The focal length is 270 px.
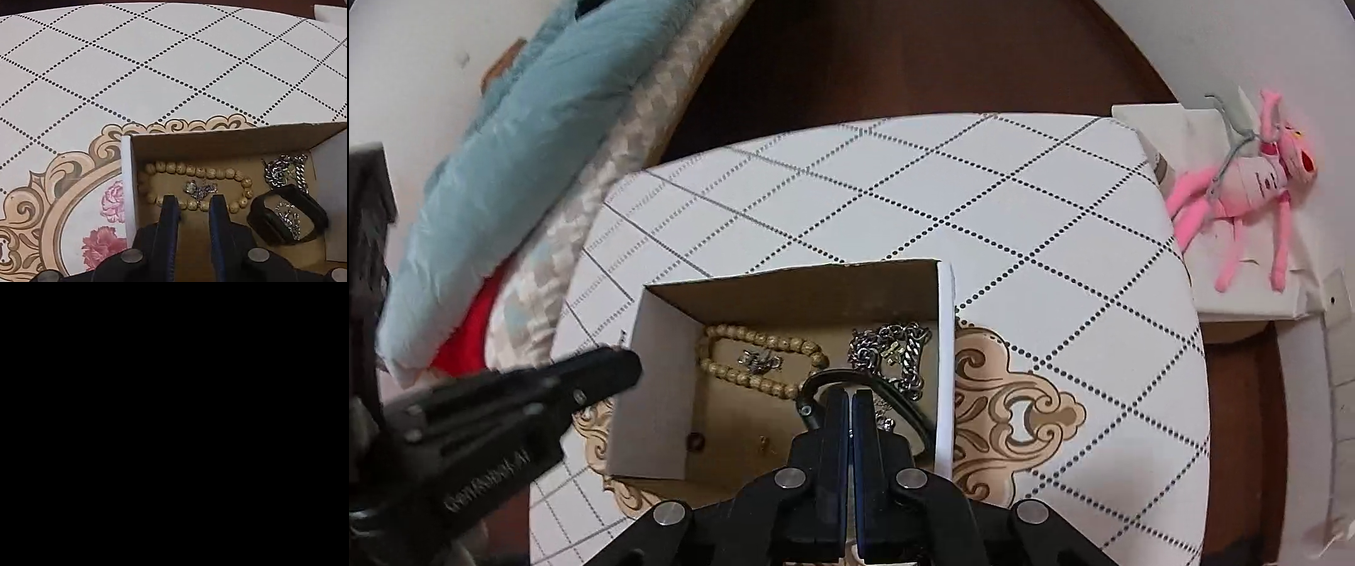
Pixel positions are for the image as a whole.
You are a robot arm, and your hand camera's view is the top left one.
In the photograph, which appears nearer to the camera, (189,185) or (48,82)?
(189,185)

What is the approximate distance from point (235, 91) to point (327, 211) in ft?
0.479

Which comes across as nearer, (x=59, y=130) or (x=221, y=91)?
(x=59, y=130)

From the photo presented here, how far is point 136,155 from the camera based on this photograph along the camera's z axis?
7.83 inches

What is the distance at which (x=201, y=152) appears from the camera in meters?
0.209

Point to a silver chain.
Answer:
[284,170]

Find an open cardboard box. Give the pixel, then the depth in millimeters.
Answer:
(344, 168), 194 millimeters

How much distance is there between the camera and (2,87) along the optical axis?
239 millimetres

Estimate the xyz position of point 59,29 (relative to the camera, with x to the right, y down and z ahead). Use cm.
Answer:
(-12.7, -12.2, 26.5)

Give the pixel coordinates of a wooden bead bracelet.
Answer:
(224, 174)

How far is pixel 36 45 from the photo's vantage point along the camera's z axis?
25.6 centimetres

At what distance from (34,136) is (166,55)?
151mm

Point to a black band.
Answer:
(286, 216)

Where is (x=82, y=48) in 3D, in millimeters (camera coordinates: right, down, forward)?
(-95, -95, 260)

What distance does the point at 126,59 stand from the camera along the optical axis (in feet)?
0.851

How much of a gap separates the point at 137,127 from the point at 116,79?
53 millimetres

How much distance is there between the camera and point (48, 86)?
244mm

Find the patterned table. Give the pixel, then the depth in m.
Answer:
[144,61], 0.261 m

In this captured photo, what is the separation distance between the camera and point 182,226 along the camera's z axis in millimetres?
215

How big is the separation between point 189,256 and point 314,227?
0.119m

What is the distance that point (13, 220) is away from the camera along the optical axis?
204mm

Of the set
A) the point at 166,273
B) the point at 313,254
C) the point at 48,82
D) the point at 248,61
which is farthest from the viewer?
the point at 248,61
